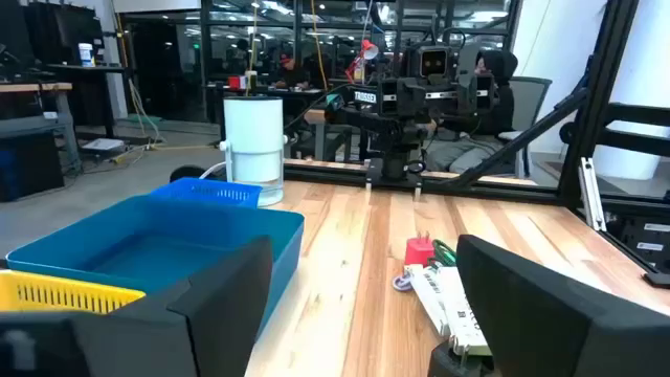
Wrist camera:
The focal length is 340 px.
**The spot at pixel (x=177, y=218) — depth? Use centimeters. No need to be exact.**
48 centimeters.

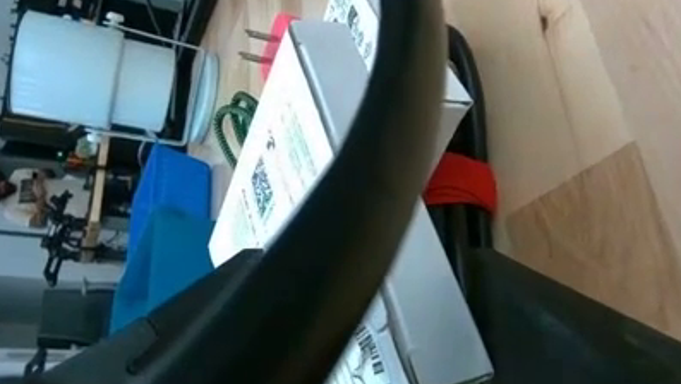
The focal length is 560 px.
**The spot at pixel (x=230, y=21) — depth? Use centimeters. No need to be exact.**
56 centimeters.

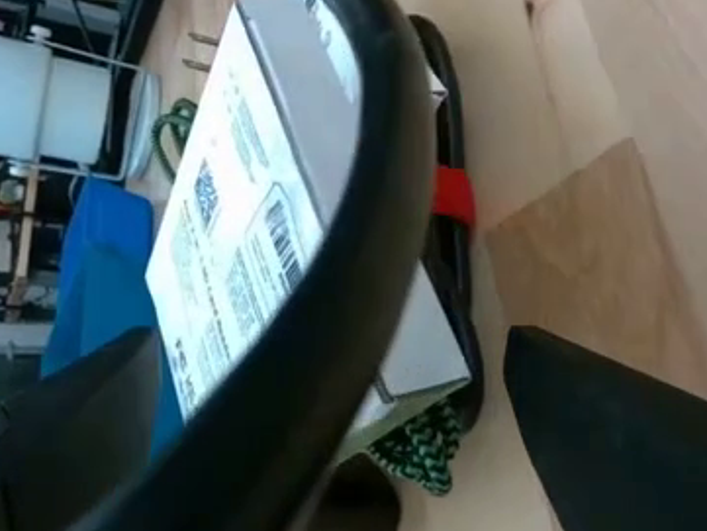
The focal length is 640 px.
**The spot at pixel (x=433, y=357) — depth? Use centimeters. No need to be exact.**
10 centimeters.

